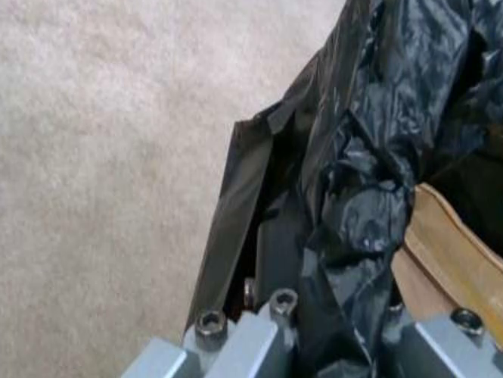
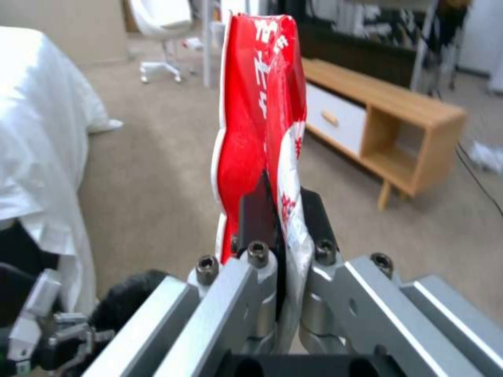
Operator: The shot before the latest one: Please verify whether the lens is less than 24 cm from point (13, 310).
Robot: no
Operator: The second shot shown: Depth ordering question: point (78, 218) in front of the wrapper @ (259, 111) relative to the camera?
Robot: no
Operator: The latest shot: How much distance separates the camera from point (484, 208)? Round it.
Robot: 132 cm
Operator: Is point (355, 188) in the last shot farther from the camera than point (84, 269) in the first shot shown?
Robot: yes
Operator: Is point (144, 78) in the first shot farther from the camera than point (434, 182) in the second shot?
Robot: no
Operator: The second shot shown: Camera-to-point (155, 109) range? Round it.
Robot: 220 cm
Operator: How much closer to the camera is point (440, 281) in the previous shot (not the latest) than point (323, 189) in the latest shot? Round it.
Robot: 123 cm
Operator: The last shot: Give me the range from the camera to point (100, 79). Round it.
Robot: 279 cm
